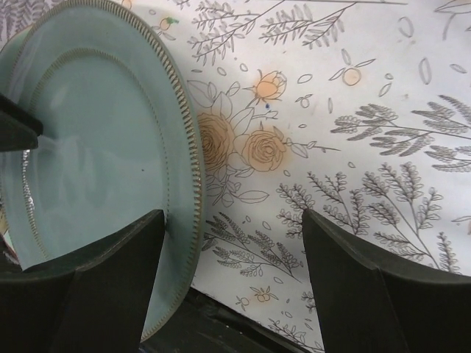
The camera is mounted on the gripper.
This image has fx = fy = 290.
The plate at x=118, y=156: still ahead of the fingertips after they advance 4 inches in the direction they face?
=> no
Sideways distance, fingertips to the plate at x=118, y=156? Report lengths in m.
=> Looks like 0.074 metres to the left.
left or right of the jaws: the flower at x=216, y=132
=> It's left for the flower at x=216, y=132.
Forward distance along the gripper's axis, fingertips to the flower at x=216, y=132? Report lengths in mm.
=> Still 68 millimetres.
